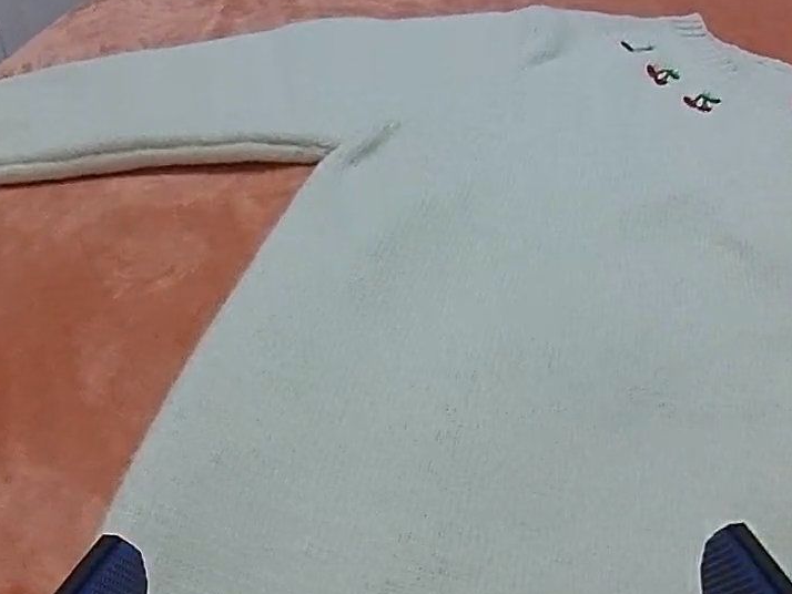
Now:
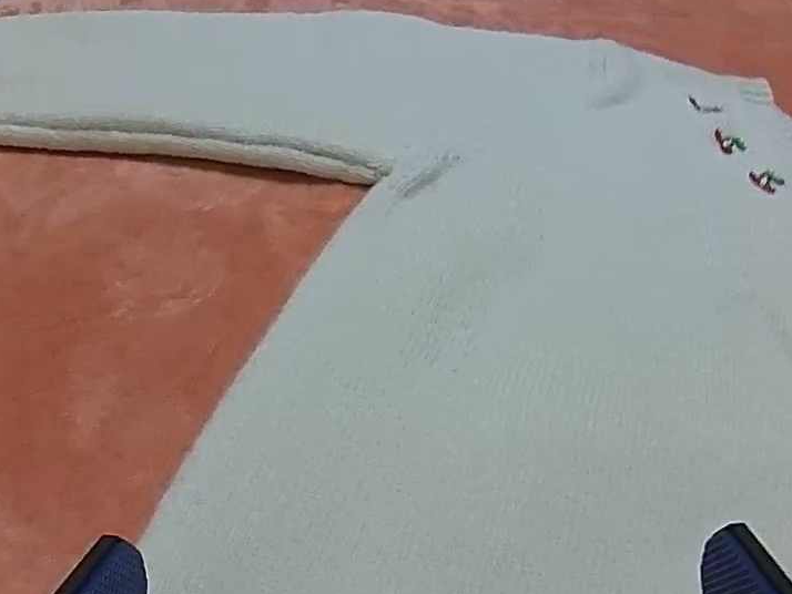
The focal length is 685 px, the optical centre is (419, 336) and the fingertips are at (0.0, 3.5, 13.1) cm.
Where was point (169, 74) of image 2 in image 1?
[143, 101]
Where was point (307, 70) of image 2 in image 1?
[261, 77]
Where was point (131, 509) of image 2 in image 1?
[134, 440]
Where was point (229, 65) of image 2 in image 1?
[193, 85]
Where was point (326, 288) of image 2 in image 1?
[285, 246]
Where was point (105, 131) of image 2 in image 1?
[96, 155]
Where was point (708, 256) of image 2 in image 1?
[639, 172]
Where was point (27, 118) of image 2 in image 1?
[29, 156]
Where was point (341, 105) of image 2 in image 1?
[292, 101]
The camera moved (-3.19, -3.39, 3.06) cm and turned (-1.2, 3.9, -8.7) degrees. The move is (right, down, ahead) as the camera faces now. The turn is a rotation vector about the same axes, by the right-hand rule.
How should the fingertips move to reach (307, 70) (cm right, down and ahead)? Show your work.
Same point in image 1: (261, 77)
Lens distortion: significant, but it mostly cancels in the depth
Without the rotation = (261, 77) rotated by (1.2, -3.9, 8.7) degrees = (253, 31)
Shift in x = 253 − 307 = -54 px
Pixels from centre = 253 − 419 = -166 px
Depth = (focal length × move right − pixels from centre × move ahead) ÷ shift = (685 × (-3.19) − (-166) × 3.06) ÷ (-54) = (-2185.15 − (-507.96)) ÷ (-54) = -1677.19 ÷ (-54) = 31.1 cm
Right of the camera ≈ -5.4 cm
Down from the camera ≈ -12.9 cm
From the fingertips = (right, down, depth) − fingertips = (-5.4, -12.9, 31.1) − (0.0, 3.5, 13.1) = (-5.4, -16.4, 18.0) cm
Between the fingers? no
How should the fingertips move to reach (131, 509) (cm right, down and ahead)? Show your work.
Same point in image 1: (134, 440)
Lens distortion: too large to triangulate
Estimated depth ≈ 17.5 cm
Right of the camera ≈ -8.1 cm
Down from the camera ≈ 4.8 cm
From the fingertips = (right, down, depth) − fingertips = (-8.1, 4.8, 17.5) − (0.0, 3.5, 13.1) = (-8.1, 1.3, 4.4) cm
Between the fingers? no
